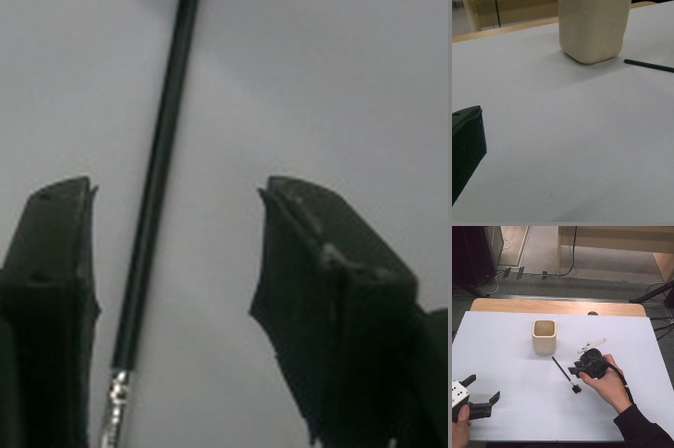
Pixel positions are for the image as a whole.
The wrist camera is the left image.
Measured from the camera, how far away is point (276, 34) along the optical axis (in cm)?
18.8

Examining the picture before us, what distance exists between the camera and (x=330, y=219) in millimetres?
94

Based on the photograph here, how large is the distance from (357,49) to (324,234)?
11.0cm

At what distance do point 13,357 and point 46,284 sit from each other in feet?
0.035

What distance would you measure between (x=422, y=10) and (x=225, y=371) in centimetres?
11.3

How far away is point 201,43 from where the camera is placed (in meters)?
0.187

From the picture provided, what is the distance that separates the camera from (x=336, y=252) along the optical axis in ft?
0.277

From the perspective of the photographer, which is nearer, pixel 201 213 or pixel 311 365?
pixel 311 365

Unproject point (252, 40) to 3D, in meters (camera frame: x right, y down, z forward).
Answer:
(0.007, -0.051, 0.187)

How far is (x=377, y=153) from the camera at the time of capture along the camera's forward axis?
17.5cm

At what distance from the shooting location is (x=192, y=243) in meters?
0.168

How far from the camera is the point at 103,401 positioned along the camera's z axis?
15.4 cm

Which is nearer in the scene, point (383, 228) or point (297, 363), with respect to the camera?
point (297, 363)

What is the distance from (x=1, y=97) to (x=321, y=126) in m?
0.090

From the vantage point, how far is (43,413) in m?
0.079

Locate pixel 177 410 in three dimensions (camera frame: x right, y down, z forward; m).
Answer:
(-0.011, 0.045, 0.154)

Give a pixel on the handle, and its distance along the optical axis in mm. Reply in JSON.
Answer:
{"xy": [150, 210], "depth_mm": 169}

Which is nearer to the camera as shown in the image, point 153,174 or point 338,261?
point 338,261
